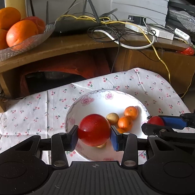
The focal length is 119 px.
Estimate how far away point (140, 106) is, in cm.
26.7
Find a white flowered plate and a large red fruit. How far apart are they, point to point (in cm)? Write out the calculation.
White flowered plate: at (103, 103), depth ≈ 29.7 cm
Large red fruit: at (94, 129), depth ≈ 13.0 cm
Offset across the image ≈ 3.4 cm
Depth offset = 29.7 - 13.0 = 16.7 cm
Distance = √(offset across the image² + depth offset²) = √(3.4² + 16.7²) = 17.0 cm
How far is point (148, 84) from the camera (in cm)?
35.6
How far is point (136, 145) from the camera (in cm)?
8.1
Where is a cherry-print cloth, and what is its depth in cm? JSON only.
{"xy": [32, 111], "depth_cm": 29.4}
